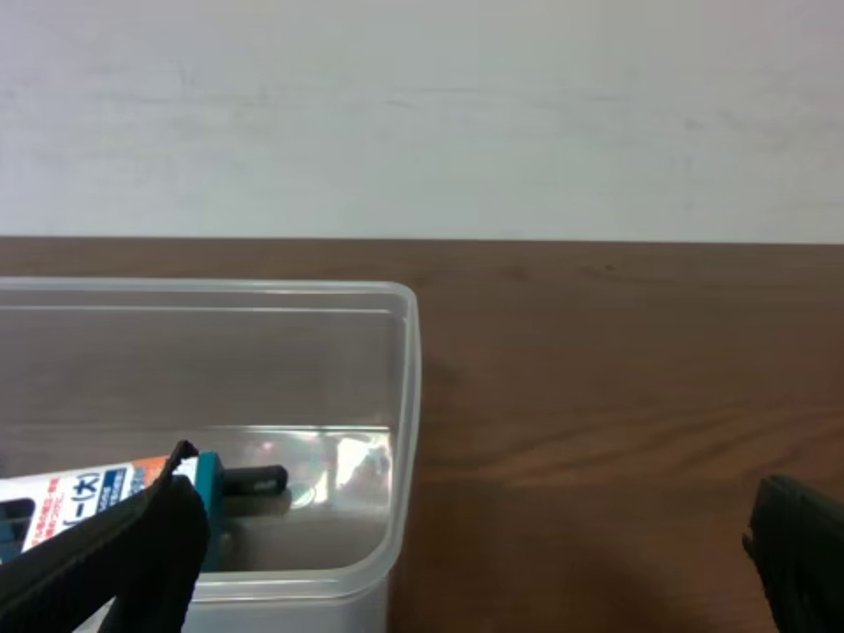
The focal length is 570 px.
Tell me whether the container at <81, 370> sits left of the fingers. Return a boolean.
True

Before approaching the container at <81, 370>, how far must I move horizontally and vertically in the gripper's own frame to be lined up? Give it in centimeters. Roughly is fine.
Left by 23 centimeters, down by 9 centimeters

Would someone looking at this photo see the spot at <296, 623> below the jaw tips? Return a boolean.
True

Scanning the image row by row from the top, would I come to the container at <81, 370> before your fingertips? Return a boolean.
True

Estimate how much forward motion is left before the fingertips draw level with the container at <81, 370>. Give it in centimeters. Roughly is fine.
Roughly 21 centimeters

